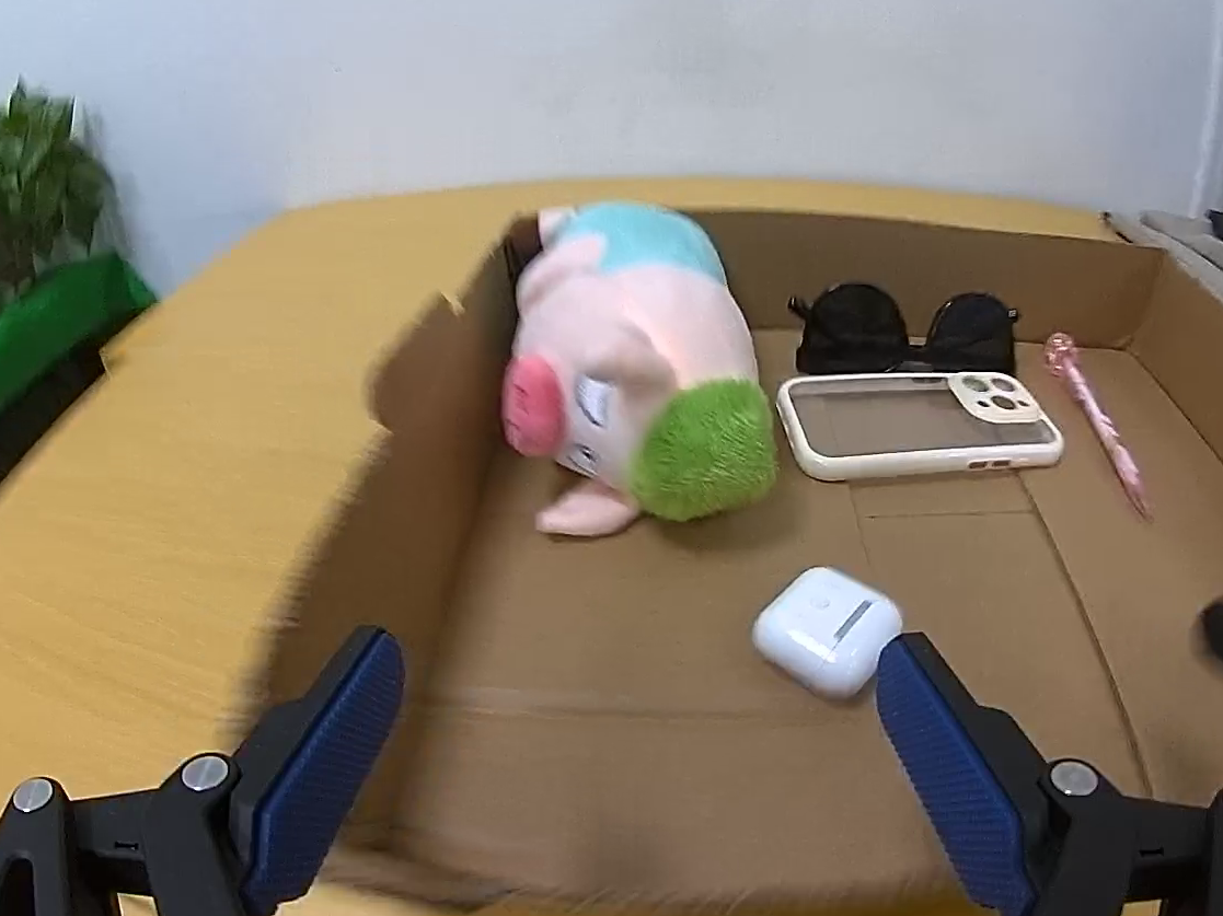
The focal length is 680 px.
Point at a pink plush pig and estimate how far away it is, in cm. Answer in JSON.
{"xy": [631, 378], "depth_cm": 24.6}
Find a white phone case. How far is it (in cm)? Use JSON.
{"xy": [886, 422], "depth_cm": 32.5}
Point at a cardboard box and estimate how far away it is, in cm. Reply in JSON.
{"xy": [593, 739], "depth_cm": 20.1}
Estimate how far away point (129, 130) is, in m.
0.689
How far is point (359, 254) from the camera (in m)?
0.583
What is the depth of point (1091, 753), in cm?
17.7
